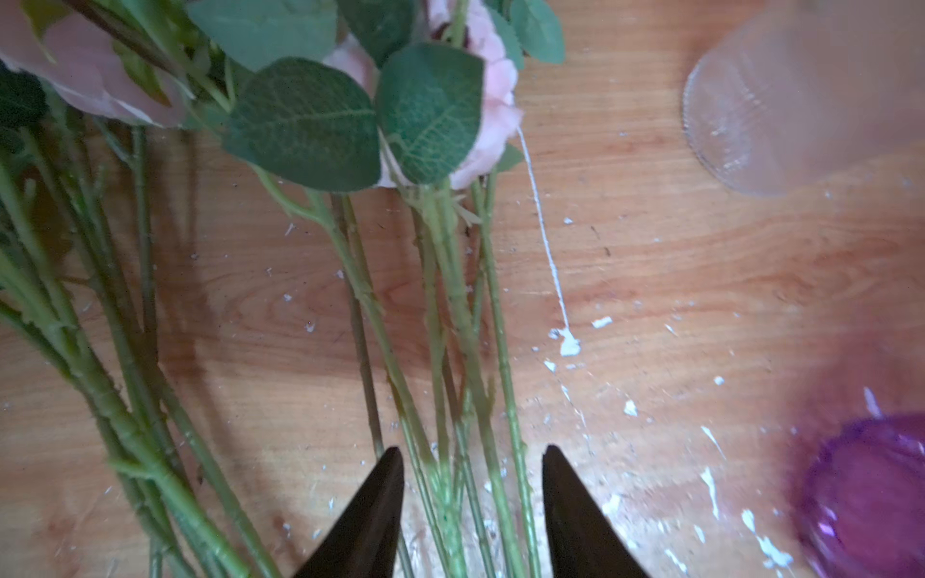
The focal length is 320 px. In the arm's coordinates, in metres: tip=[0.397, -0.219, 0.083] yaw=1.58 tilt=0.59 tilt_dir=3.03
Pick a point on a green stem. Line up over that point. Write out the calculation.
Green stem: at (515, 438)
Where the gripper would land: (457, 407)
Error right in the picture ≈ 0.029 m
Error up in the picture ≈ -0.015 m
Picture right, in the arm's axes = (cos(yaw), sin(yaw)) = (cos(1.58), sin(1.58)) = (-0.009, 1.000)
Picture up, in the arm's axes = (-sin(yaw), cos(yaw)) = (-1.000, -0.009)
Move = error right · picture right + error up · picture up = 0.029 · (-0.009, 1.000) + (-0.015) · (-1.000, -0.009) = (0.015, 0.029) m
Goal = tip + move = (0.397, -0.219) + (0.015, 0.029) = (0.412, -0.190) m
Distance to move = √(0.015² + 0.029²) = 0.033 m
Lined up before the move (within 0.02 m)? 0.033 ≥ 0.02, so no
